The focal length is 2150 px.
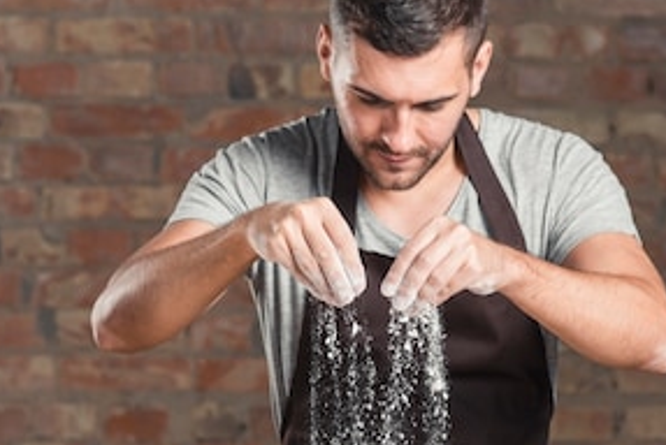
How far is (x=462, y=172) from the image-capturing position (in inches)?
123

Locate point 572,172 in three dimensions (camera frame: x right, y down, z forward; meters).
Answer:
(0.34, -0.07, 3.10)

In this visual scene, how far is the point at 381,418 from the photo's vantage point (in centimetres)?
301

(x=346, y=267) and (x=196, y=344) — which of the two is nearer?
(x=346, y=267)

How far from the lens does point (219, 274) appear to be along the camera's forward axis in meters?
2.86

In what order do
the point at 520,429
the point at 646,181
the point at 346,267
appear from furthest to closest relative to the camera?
the point at 646,181 > the point at 520,429 > the point at 346,267

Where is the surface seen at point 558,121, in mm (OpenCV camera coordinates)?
(446, -201, 4268)

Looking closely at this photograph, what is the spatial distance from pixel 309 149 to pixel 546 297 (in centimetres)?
52

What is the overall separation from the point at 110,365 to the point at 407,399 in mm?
1444

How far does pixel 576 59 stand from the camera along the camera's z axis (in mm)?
4268

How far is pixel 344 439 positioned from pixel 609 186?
1.74ft

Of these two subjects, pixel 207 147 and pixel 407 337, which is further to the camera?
pixel 207 147

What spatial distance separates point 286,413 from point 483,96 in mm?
1347

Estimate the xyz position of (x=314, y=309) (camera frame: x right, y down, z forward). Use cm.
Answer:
(-3, 12, 305)

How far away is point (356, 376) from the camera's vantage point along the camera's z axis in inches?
119

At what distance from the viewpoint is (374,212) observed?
310 cm

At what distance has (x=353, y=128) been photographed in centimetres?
288

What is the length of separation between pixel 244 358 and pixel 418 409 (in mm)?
1337

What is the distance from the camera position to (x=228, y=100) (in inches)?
170

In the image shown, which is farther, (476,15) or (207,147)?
(207,147)

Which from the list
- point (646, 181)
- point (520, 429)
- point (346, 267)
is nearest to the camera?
point (346, 267)

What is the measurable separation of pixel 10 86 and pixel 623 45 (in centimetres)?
122

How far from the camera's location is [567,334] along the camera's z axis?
9.32ft
